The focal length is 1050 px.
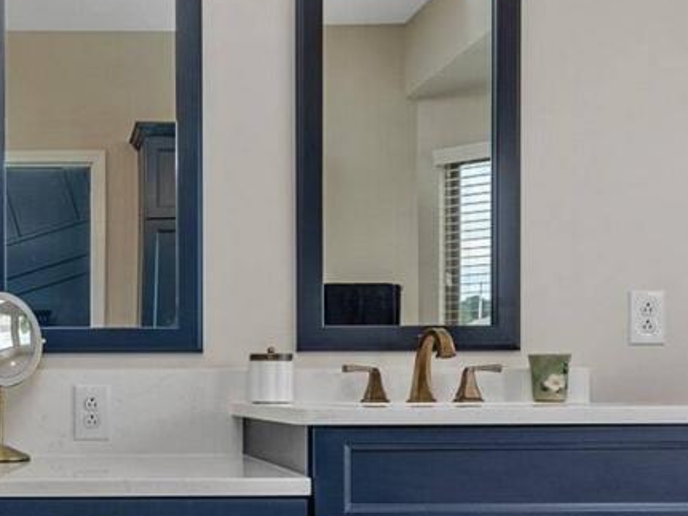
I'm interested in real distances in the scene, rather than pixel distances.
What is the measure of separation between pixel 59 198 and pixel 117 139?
179 mm

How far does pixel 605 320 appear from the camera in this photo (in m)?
2.34

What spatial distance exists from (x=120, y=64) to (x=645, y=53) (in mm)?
1158

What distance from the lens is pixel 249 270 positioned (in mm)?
2268

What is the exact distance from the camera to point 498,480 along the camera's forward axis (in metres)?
1.76

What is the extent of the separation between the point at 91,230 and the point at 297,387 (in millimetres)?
557

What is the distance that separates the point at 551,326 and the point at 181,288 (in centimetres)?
81

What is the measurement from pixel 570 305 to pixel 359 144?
0.58 metres

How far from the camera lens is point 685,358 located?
2.36 meters

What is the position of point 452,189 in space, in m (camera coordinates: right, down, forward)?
(0.23, -0.15, 2.32)

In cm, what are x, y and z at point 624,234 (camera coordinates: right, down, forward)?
(62, -5, 236)

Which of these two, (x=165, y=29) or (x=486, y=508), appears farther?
(x=165, y=29)

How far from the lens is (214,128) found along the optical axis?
2.28m

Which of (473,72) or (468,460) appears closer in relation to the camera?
(468,460)

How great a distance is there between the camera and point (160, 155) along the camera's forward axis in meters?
2.26

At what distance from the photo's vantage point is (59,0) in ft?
7.41

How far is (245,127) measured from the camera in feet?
7.50

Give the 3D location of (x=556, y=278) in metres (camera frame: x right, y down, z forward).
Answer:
(0.46, 0.05, 2.33)

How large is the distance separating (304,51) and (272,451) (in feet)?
2.86

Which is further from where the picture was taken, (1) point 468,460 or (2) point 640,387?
(2) point 640,387

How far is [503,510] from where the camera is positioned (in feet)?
5.76
